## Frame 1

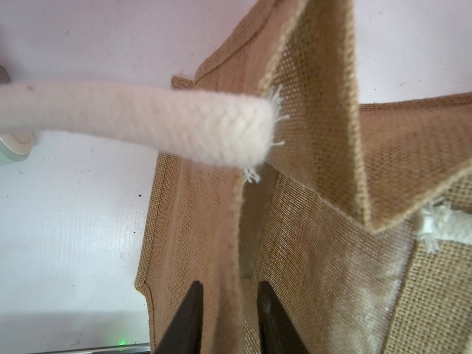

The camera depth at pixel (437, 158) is 0.08 meters.
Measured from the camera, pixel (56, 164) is 0.23 meters away.
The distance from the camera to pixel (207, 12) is 0.25 meters.
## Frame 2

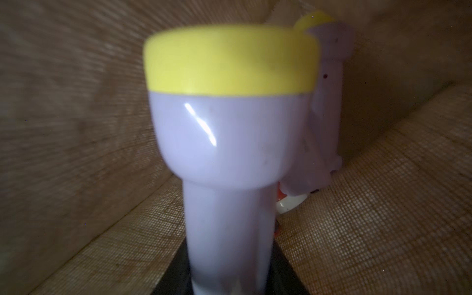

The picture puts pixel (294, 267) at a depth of 0.14 meters.
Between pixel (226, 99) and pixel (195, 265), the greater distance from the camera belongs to pixel (195, 265).
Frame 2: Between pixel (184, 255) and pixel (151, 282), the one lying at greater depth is pixel (151, 282).
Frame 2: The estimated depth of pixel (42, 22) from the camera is 0.05 meters.
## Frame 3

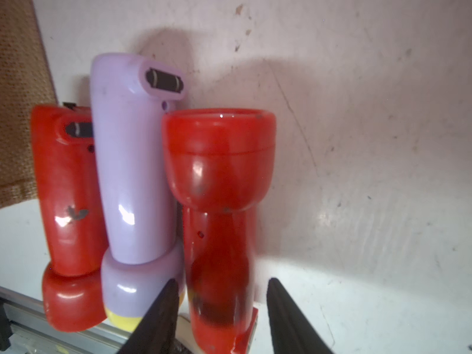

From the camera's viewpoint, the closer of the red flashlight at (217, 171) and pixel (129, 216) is the red flashlight at (217, 171).
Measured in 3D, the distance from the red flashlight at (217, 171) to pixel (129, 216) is 0.05 meters.
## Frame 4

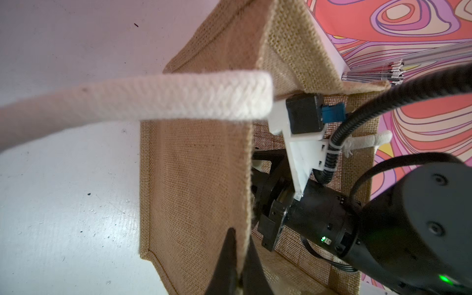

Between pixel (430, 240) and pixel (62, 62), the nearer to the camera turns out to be pixel (430, 240).
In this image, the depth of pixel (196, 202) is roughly 0.13 meters.
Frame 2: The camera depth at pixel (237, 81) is 0.04 meters.
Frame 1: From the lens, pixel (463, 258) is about 0.10 meters away.
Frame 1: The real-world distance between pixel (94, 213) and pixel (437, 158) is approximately 0.29 meters.
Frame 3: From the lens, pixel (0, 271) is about 0.18 meters away.
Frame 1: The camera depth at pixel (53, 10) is 0.20 meters.
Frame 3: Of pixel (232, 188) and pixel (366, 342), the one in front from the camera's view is pixel (232, 188).
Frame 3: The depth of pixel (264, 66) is 0.09 meters.
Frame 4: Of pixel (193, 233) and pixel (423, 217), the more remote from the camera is pixel (193, 233).
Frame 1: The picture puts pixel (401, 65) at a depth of 0.34 meters.
